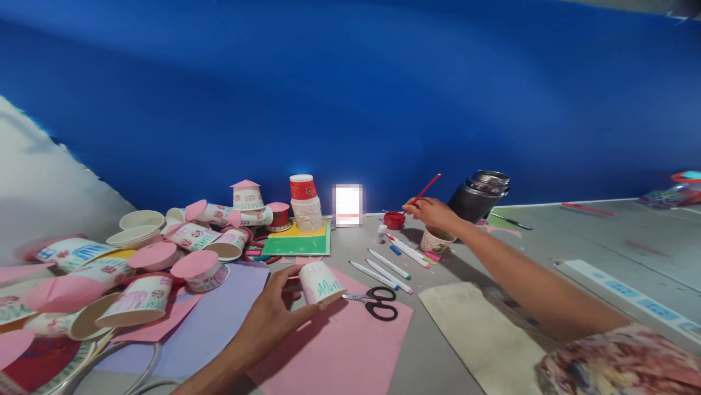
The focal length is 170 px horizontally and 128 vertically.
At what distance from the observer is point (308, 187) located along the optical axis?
1.341 feet

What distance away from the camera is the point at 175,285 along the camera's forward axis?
0.329 metres

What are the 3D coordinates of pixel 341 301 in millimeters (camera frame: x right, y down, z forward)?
(-6, 250, 320)

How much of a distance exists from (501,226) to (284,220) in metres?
0.654

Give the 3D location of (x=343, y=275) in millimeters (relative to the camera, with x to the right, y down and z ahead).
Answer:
(-2, 213, 365)

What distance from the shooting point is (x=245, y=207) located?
15.35 inches

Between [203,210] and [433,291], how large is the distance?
0.521m

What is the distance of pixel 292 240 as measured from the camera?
44.7cm

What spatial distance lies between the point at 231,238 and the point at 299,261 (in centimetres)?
15.9

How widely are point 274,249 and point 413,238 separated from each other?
0.364 m

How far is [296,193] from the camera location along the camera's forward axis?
413 mm

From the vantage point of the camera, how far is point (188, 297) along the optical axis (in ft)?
1.046

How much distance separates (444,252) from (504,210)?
40.3 cm

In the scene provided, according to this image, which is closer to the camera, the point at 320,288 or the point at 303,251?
the point at 320,288

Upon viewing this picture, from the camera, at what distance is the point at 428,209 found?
0.371 meters

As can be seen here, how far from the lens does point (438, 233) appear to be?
0.439 m

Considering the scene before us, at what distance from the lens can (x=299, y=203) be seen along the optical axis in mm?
430

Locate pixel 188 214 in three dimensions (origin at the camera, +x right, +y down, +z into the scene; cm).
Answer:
(-33.8, 4.4, 37.9)

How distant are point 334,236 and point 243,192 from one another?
10.63 inches
